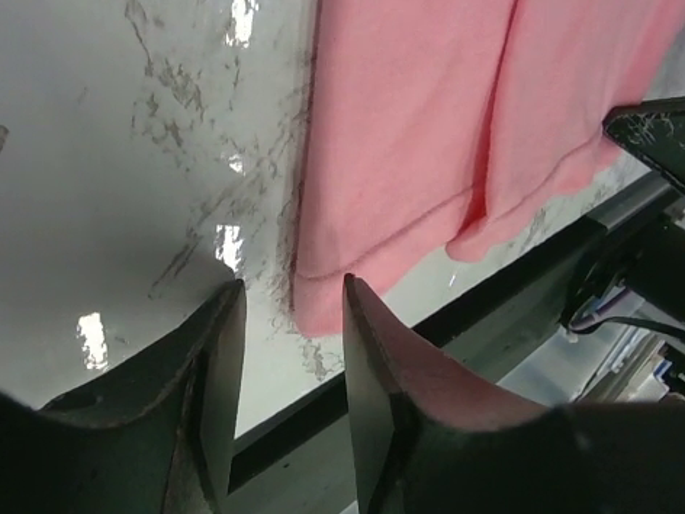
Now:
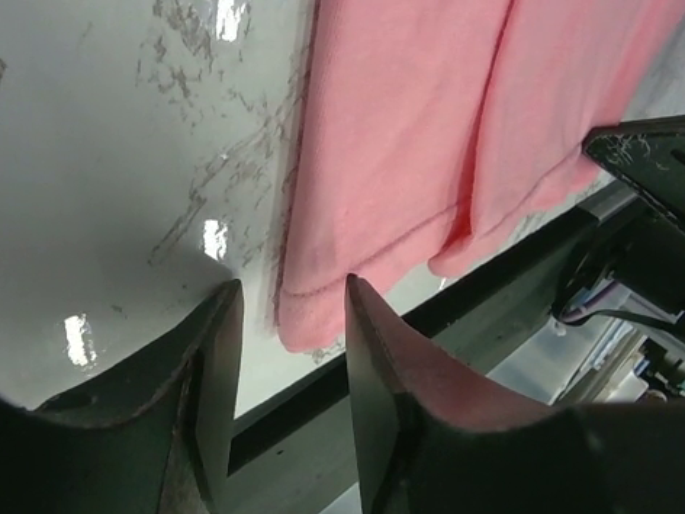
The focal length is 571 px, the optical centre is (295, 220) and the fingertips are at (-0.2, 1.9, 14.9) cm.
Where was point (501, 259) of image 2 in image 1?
[506, 272]
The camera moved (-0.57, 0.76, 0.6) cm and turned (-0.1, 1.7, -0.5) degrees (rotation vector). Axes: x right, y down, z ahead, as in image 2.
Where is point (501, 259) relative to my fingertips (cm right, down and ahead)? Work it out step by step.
Same point in image 1: (506, 272)
Lens distortion: small, but the point shifts too little to triangulate reliably
Depth by eye ≈ 32.2 cm
Right of the camera = (x − centre x) × depth / focal length = (501 − 295) × 32.2 / 571 = 11.6 cm
Down from the camera = (y − centre y) × depth / focal length = (259 − 220) × 32.2 / 571 = 2.2 cm
Offset = (right, down, depth) − fingertips = (11.6, 2.2, 32.2) − (-0.2, 1.9, 14.9) = (11.8, 0.3, 17.3) cm
Would the fingertips close on that exact spot? no
